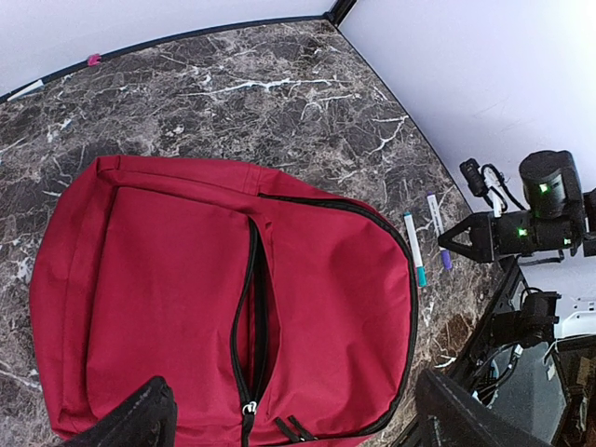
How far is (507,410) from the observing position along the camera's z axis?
475 mm

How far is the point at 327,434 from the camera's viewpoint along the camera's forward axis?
0.31 metres

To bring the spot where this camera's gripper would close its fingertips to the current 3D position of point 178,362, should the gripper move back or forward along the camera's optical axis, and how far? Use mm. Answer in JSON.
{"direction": "forward", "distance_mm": 158}

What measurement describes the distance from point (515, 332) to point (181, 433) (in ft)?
1.77

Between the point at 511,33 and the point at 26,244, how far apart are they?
0.82m

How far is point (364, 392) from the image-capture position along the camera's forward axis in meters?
0.33

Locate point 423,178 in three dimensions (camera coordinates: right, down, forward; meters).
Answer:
(0.252, -0.088, 0.565)

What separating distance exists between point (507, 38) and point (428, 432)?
2.163 feet

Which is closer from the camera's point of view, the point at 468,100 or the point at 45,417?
the point at 45,417

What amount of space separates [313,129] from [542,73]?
0.46 meters

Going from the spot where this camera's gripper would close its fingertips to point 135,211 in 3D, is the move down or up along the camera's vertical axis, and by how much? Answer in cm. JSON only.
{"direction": "up", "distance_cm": 6.7}

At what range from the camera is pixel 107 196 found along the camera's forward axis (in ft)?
0.97

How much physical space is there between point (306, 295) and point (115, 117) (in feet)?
1.10

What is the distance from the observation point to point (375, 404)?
31.1 centimetres

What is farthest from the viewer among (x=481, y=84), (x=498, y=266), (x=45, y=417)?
(x=498, y=266)

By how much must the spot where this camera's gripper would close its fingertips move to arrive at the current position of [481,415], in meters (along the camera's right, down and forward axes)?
(0.045, -0.007, -0.033)

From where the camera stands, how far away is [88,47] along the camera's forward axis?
36.7cm

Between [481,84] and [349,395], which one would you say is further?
[481,84]

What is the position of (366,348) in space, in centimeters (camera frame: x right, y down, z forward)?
(8.8, 14.3, 34.4)

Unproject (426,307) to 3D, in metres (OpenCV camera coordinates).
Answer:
(0.219, 0.133, 0.469)

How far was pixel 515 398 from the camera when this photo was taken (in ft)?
1.63

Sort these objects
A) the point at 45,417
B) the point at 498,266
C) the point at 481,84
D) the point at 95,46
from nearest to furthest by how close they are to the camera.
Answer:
the point at 45,417, the point at 95,46, the point at 481,84, the point at 498,266

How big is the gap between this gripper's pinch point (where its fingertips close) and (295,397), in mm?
256

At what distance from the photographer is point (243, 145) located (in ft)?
1.41

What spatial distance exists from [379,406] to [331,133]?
40.4cm

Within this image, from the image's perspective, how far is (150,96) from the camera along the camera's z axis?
395mm

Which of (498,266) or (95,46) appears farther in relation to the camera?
(498,266)
